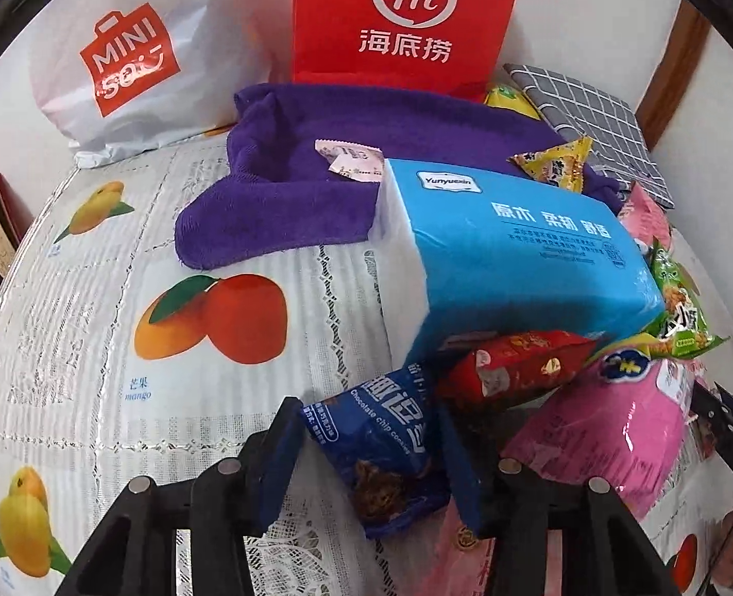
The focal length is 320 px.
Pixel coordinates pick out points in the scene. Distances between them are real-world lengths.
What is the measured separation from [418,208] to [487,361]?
0.06 m

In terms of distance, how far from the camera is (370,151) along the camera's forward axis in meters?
0.21

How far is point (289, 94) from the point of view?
262mm

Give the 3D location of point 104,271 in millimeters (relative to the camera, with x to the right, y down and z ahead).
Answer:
(-166, -21, 150)

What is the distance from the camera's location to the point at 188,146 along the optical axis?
0.797 ft

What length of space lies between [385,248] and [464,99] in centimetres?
28.6

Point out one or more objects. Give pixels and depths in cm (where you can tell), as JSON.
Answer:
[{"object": "worktop", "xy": [90, 328]}, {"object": "blue cookie packet", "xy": [379, 447], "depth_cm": 9.6}, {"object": "blue tissue pack", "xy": [518, 256], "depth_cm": 10.7}]

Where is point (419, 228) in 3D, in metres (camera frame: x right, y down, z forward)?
(0.019, -0.025, 0.109)

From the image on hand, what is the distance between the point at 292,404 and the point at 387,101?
311mm

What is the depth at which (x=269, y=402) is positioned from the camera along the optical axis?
0.400 feet

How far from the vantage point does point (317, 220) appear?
0.17 meters

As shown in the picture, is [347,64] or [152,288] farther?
[347,64]

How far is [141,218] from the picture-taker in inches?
7.09

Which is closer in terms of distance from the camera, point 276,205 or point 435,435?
point 435,435

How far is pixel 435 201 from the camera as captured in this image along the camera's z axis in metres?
0.12

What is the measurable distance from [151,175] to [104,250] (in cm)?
9.0

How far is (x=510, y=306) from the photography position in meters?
0.10
